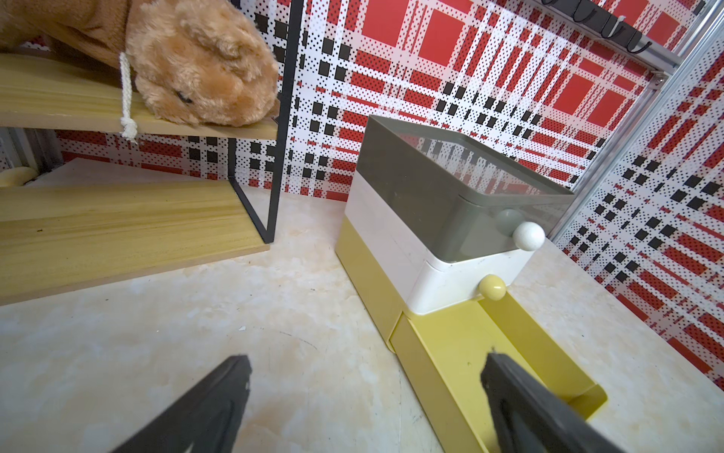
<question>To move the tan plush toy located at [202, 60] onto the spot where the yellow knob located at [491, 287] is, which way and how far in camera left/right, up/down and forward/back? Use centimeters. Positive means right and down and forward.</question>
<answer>(+27.5, +19.0, +8.9)</answer>
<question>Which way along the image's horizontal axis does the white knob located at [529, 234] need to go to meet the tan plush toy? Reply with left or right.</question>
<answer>left</answer>
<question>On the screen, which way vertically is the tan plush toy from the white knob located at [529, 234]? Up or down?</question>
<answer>up</answer>
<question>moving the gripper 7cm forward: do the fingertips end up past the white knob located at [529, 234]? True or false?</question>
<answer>False.</answer>
